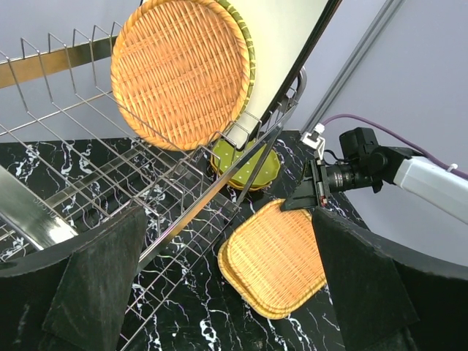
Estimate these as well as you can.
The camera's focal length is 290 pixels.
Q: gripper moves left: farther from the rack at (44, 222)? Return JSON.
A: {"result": false}
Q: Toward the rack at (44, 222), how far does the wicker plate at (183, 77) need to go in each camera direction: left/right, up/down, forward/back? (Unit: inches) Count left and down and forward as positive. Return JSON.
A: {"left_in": 1.6, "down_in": 5.8, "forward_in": -7.5}
